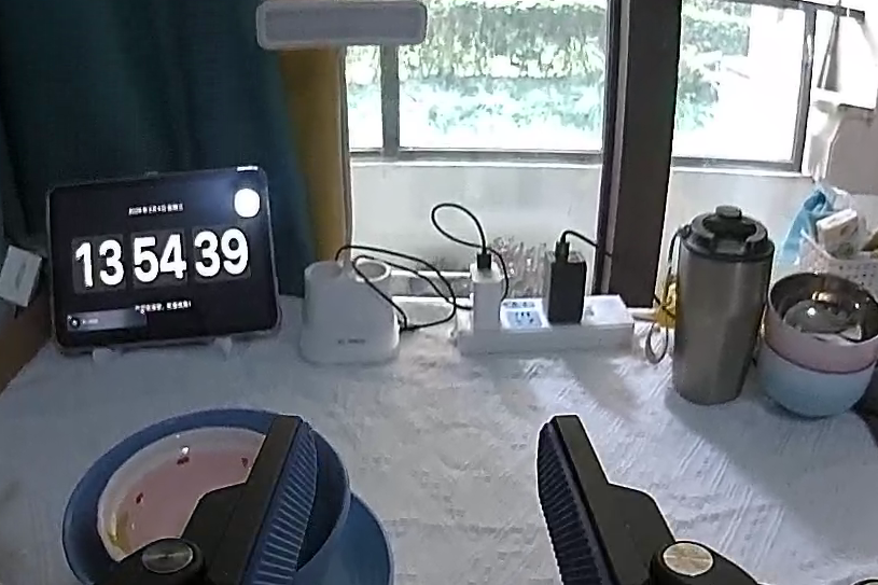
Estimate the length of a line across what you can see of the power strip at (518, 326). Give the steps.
Physical size ≈ 19.1 cm
Opposite edges: (453, 329), (634, 322)
Apparent size = √((634 - 453)² + (329 - 322)²) = 181 px
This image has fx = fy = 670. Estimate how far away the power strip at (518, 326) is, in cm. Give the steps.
Distance from the camera = focal length × physical size / apparent size = 670 × 19.1 / 181 = 70.7 cm
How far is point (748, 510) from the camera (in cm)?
44.0
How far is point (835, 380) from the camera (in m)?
0.485
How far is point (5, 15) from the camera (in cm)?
59.8
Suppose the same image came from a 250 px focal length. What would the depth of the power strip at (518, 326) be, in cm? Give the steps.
Distance from the camera = focal length × physical size / apparent size = 250 × 19.1 / 181 = 26.4 cm
